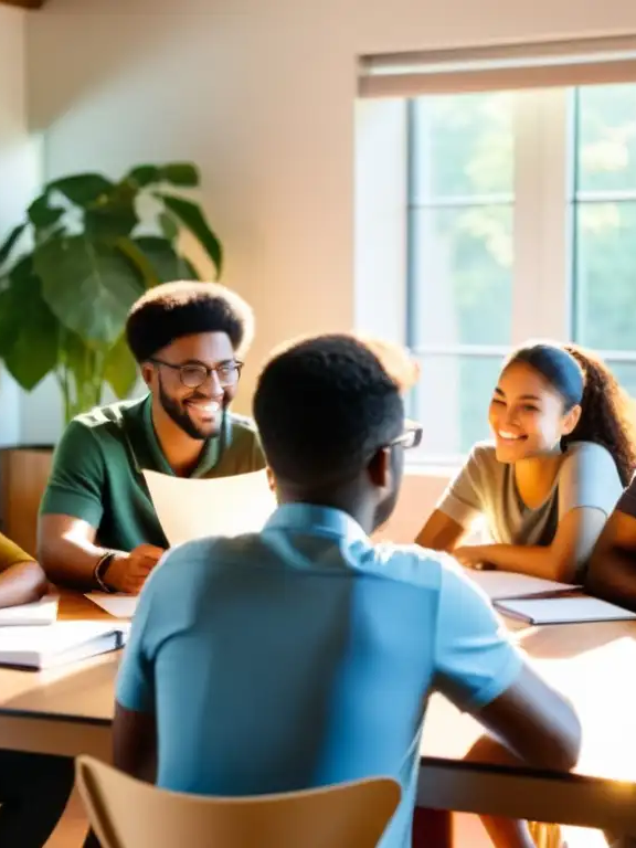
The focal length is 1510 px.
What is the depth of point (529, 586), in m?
2.943
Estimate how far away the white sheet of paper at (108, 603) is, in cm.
277.5
